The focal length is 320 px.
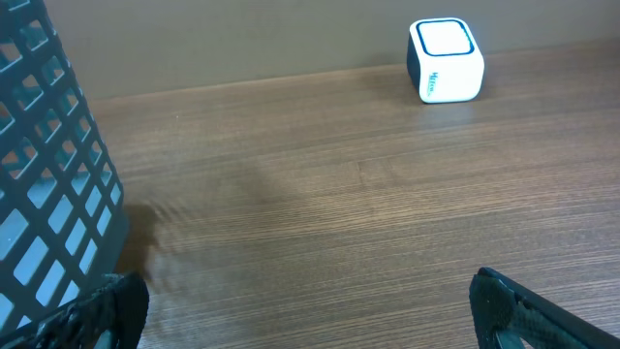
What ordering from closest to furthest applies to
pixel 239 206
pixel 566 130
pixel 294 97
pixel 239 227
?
pixel 239 227, pixel 239 206, pixel 566 130, pixel 294 97

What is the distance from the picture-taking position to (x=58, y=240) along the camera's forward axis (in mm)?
197

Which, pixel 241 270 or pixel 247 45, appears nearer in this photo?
pixel 241 270

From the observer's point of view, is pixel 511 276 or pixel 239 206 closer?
pixel 511 276

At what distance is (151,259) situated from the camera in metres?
0.29

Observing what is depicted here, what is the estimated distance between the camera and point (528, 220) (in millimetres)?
289

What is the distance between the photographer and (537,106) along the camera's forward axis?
0.44 metres

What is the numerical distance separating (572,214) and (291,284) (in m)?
0.27

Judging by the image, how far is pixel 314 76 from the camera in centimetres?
57.5

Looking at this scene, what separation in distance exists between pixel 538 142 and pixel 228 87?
48.0 cm

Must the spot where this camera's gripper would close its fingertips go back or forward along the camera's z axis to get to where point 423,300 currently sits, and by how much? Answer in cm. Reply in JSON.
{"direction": "forward", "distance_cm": 14.4}

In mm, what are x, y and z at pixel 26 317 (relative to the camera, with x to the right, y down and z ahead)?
(-153, 76, 167)

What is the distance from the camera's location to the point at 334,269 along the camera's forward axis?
0.27 m

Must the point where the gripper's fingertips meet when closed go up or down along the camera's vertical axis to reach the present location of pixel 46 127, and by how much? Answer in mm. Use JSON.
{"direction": "up", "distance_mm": 65}

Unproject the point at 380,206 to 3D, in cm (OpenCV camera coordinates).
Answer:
(7.0, 3.2, 31.6)

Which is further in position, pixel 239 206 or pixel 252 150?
pixel 252 150

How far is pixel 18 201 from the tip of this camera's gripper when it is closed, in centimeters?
17.6

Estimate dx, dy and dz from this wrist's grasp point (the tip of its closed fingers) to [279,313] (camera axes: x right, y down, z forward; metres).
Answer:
(-0.023, 0.072, 0.145)

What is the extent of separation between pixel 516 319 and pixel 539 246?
0.24 m

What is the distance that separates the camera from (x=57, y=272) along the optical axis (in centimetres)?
19.5

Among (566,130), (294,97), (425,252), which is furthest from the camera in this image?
(294,97)

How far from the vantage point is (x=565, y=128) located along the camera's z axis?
15.57 inches

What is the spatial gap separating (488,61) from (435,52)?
0.626 ft

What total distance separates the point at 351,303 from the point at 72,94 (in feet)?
0.88

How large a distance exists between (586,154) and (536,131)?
59 mm

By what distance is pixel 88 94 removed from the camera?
1.875 feet

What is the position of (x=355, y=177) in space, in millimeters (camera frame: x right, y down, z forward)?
(50, 3, 353)
